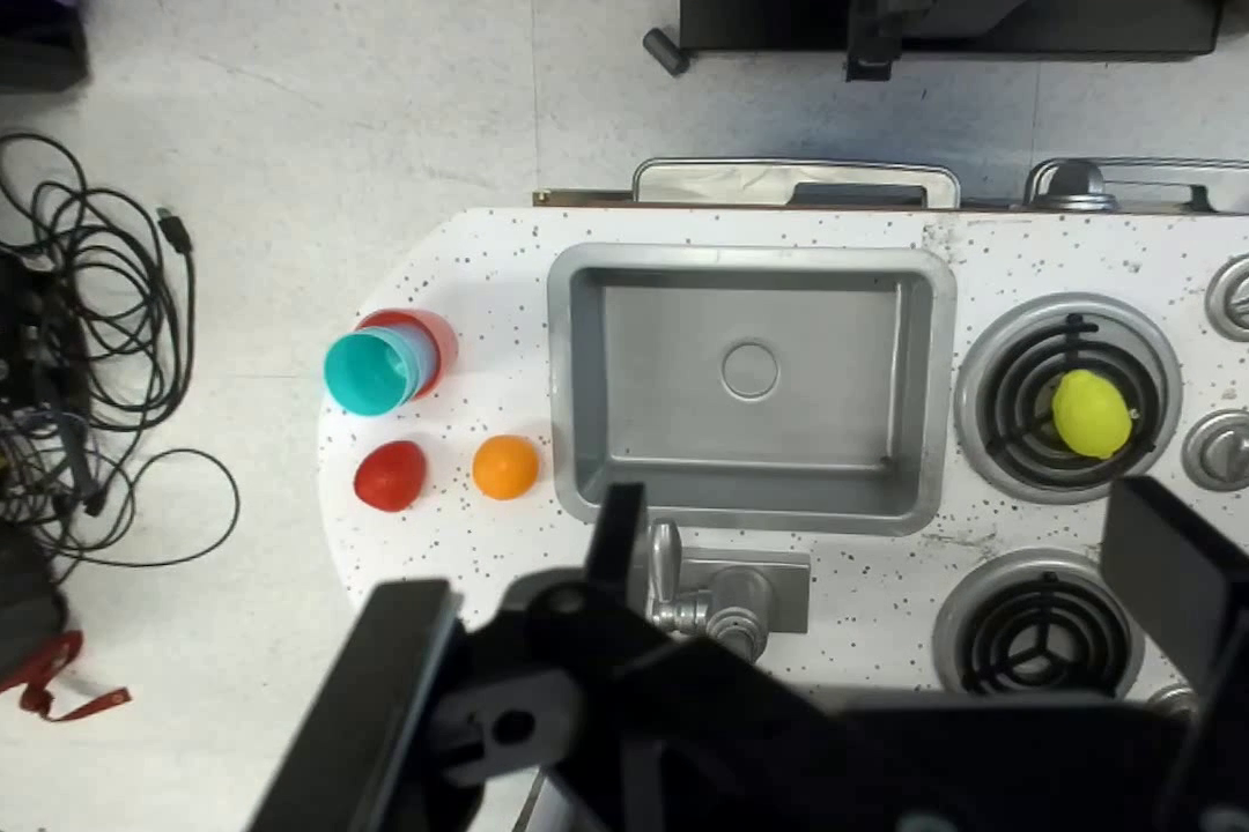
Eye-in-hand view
Is the yellow lemon at (1092, 414) small enough across to fit a 20 millimeters opening?
No.
Before I pick it up, is the red round toy at (391, 474) wider than 60 millimeters?
No.
What distance is the yellow lemon at (1092, 414) from the camera at? [millimeters] No need to be exact.
487 millimeters.
Checking: how far is the faucet at (736, 596) from my camera right now? [millimeters] No need to be exact.
521 millimeters.
What's the camera depth reading for the red round toy at (391, 474)? [millimeters] No need to be exact.
542 millimeters.
